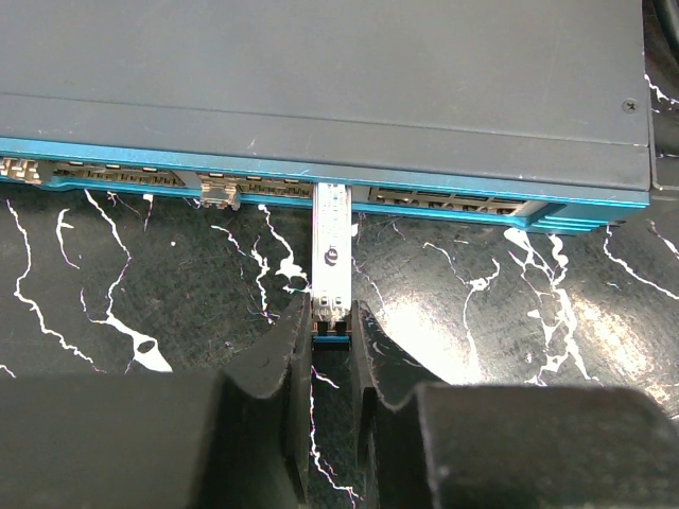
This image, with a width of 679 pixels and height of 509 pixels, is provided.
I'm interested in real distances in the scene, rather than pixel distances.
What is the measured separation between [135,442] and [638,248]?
0.204 metres

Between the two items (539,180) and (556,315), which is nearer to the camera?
(539,180)

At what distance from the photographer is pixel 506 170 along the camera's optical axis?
13.6 centimetres

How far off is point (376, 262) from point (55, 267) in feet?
0.444

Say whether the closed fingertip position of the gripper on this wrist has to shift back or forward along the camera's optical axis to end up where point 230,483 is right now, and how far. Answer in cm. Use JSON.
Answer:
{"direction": "back", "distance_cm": 10.0}

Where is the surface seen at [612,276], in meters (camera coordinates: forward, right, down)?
(0.173, 0.115, 0.007)

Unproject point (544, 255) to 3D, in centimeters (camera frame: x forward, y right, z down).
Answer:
(17.5, 8.7, -0.1)

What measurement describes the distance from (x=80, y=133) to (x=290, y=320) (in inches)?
3.84

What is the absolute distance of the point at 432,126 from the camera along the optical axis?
14.0 cm

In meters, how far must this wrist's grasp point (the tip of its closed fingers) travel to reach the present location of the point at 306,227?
0.045

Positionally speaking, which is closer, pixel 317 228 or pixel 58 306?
pixel 317 228

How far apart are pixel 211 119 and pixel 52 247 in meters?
0.097

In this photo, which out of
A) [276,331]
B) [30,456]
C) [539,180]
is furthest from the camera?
[539,180]

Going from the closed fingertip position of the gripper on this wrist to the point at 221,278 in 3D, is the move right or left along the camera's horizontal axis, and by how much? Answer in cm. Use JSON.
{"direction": "left", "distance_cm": 4.8}

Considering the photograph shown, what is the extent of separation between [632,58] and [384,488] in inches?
6.43

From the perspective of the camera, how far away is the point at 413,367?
86 millimetres

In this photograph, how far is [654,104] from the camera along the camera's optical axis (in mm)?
189

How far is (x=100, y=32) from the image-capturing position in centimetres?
14.7

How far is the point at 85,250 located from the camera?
0.573 feet

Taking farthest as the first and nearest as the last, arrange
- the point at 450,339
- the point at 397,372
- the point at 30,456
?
the point at 450,339, the point at 397,372, the point at 30,456

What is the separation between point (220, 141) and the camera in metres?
0.138

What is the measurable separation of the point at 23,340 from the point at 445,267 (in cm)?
17.6

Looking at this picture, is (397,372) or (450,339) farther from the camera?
(450,339)

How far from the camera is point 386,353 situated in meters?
0.094

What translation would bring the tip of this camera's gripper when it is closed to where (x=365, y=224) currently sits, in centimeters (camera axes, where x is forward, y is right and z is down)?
(2.8, 1.2, -3.4)

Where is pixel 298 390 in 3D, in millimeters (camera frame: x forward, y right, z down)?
(94, -10, 30)

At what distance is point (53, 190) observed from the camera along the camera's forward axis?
6.98 inches
